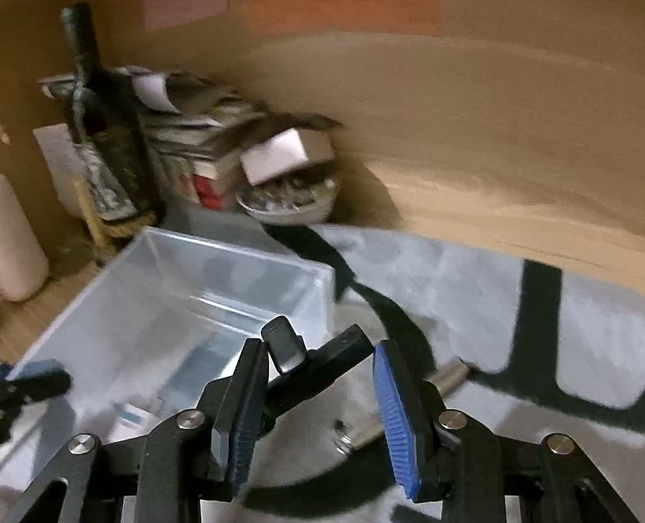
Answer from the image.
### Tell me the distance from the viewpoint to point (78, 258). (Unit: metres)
Approximately 0.41 metres.

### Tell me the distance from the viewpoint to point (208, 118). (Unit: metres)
Approximately 0.33 metres.

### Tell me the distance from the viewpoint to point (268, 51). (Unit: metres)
Approximately 0.36 metres.

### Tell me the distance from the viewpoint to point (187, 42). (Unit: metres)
Approximately 0.39 metres.

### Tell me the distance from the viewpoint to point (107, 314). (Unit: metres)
Approximately 0.25 metres.

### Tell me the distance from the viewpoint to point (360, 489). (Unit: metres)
Approximately 0.19 metres.

